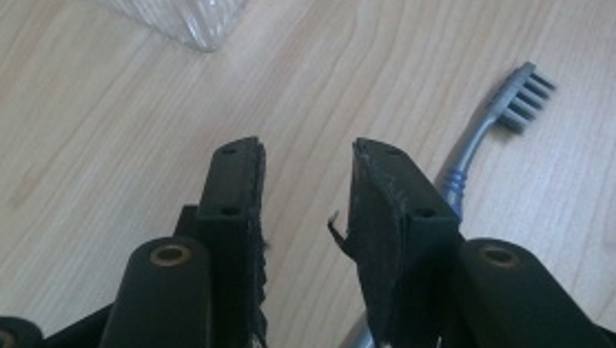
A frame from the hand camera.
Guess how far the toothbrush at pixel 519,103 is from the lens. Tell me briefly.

19.8 centimeters or so.

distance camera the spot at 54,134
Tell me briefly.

About 20.9 centimeters.

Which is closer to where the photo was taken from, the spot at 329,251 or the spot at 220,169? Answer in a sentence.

The spot at 220,169 is nearer the lens.

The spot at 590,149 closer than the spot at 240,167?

No.

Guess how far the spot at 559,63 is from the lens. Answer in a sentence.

I'd estimate 21.3 centimeters.

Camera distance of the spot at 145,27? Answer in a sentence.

That's 22.2 centimeters.

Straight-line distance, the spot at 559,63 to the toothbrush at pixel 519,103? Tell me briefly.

Just about 3.3 centimeters.

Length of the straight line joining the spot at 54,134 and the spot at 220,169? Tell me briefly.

Close to 15.4 centimeters.

